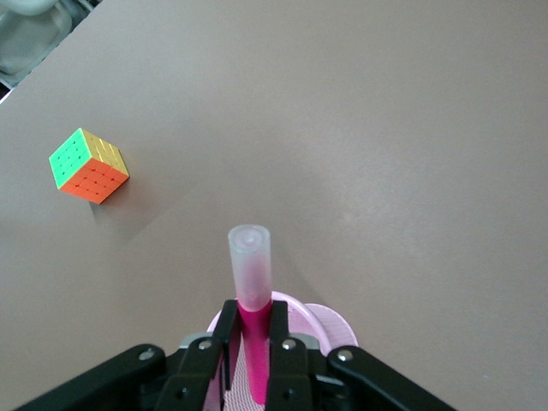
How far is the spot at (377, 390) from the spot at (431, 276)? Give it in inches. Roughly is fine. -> 8
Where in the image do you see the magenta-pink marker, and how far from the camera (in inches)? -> (255, 347), 6 inches
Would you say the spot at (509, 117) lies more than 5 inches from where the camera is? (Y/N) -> Y.
